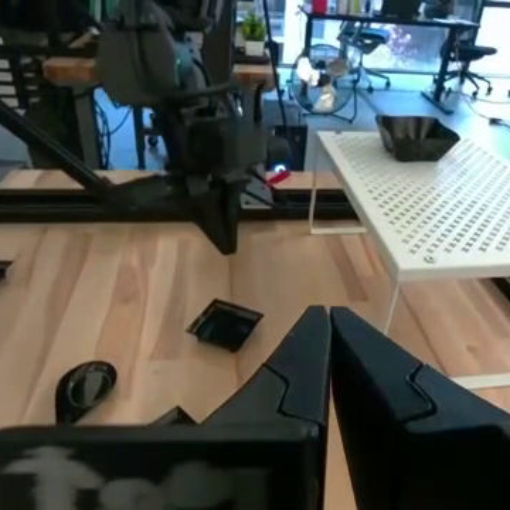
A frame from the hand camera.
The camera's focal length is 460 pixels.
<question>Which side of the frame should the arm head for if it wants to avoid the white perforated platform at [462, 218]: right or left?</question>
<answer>Left</answer>
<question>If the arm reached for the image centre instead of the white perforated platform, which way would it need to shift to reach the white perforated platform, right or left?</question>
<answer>Right</answer>
